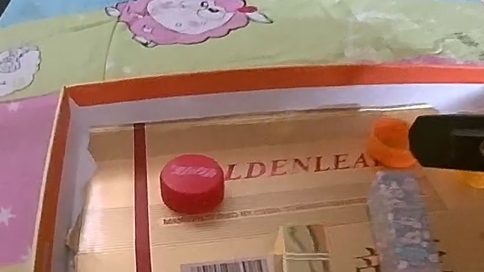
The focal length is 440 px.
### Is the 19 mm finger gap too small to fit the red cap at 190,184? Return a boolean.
true

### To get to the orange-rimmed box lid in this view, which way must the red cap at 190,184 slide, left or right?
left

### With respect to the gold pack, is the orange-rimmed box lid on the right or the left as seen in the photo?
left

